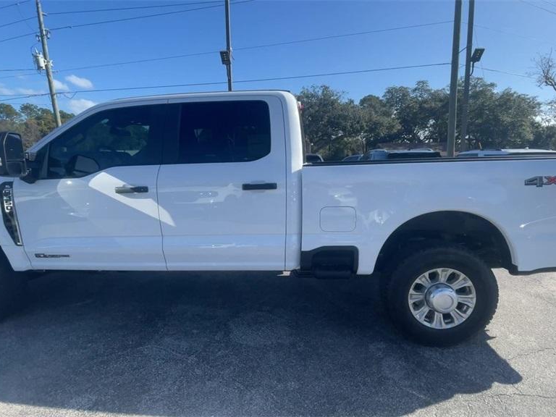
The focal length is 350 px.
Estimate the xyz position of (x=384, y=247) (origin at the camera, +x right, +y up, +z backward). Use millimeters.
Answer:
(939, -349, -3127)

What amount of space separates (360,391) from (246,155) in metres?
2.02

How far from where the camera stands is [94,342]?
3.18 metres

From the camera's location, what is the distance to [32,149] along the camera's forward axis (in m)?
3.20

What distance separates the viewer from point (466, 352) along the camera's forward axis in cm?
297

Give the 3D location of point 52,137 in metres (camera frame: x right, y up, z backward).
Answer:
(-2.02, 0.64, -3.19)

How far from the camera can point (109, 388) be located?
2.56 meters

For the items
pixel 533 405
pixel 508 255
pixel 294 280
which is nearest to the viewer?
pixel 533 405

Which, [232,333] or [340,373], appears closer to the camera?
[340,373]

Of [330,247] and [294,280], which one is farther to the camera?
[294,280]

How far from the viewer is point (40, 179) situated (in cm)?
317

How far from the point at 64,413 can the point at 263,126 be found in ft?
8.34

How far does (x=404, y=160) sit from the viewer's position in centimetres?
289

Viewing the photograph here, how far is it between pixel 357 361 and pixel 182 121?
254 centimetres

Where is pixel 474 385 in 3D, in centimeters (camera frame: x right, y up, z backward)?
(142, -128, -255)

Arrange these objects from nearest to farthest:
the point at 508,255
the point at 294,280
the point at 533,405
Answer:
the point at 533,405, the point at 508,255, the point at 294,280

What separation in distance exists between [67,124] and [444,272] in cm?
356

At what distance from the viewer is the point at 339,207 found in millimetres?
2885

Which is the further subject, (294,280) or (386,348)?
(294,280)

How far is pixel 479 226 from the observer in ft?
9.75

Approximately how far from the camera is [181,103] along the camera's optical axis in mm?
3226

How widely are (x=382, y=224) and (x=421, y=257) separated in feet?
1.43

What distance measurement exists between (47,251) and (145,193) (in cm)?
113
